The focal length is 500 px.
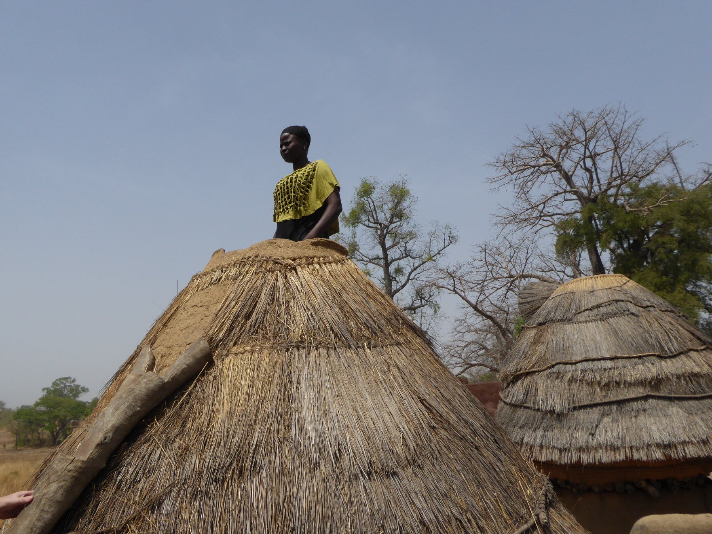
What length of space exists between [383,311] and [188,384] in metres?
1.18

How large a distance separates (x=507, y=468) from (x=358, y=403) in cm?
92

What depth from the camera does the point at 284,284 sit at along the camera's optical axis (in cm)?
282

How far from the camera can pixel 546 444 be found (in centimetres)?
615

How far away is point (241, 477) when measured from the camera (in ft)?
6.73

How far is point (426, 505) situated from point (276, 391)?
0.82m

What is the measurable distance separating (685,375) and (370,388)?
17.7 ft

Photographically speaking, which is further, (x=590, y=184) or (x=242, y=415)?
(x=590, y=184)

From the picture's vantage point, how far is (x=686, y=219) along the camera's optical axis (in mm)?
14086

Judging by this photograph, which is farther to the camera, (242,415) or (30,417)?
(30,417)

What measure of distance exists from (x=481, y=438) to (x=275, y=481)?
117 cm

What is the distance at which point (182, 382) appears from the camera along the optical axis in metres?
2.40

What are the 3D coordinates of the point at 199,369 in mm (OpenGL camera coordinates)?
(-783, -512, -2456)

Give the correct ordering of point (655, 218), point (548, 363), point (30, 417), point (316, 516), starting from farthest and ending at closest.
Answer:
point (30, 417) > point (655, 218) > point (548, 363) > point (316, 516)

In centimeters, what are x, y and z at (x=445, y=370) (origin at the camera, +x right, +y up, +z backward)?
(54, -63, -304)

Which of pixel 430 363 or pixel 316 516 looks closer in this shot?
pixel 316 516

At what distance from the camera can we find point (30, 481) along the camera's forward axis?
99.6 inches

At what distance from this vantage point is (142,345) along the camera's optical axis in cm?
303

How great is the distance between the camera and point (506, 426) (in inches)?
272

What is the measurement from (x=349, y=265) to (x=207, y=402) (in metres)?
1.26

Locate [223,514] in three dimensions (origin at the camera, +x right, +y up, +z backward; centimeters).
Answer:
(-52, -98, -195)

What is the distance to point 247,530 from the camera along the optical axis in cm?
191

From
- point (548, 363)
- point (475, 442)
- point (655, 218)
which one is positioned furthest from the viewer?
point (655, 218)
